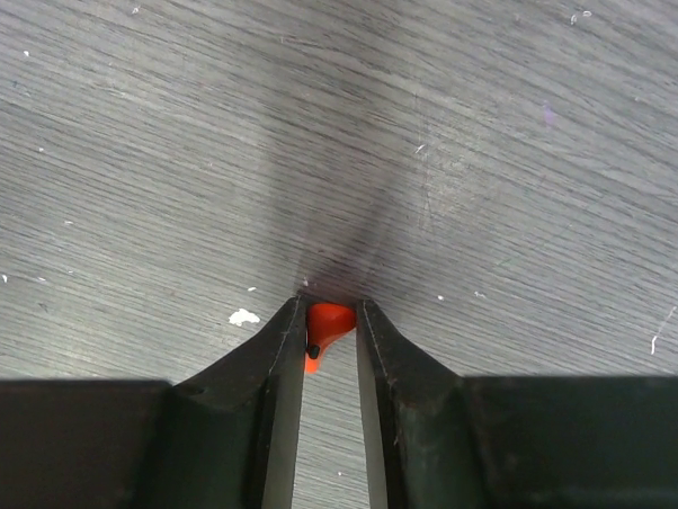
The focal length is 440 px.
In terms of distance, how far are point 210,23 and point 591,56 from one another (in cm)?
9.5

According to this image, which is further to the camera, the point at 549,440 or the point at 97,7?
the point at 97,7

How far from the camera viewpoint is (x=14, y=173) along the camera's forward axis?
131 millimetres

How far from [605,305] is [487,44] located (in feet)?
0.306

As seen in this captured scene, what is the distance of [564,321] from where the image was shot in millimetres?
149

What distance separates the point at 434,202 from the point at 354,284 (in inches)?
1.47

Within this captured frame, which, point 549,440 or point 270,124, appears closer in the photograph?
point 549,440

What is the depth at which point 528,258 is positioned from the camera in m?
0.137

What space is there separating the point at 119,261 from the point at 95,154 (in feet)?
0.119

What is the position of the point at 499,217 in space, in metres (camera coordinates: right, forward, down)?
(0.048, 0.131, -0.011)

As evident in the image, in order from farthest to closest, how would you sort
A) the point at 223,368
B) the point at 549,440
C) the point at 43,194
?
the point at 43,194, the point at 223,368, the point at 549,440

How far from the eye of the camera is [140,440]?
0.035 m

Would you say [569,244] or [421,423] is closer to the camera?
[421,423]

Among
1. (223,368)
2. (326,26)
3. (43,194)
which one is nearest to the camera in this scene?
(223,368)

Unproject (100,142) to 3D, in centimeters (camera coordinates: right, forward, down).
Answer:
(-6.8, 12.5, -3.2)

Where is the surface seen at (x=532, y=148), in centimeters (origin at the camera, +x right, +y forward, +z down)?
(5.3, 12.0, -2.9)

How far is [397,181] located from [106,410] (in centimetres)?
10.5

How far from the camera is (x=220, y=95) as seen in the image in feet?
0.384

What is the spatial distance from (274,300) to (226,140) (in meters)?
0.055

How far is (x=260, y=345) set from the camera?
10.0 centimetres

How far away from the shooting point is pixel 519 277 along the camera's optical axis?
0.141 metres

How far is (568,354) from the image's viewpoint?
0.511 feet

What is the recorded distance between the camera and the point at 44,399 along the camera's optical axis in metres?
0.033
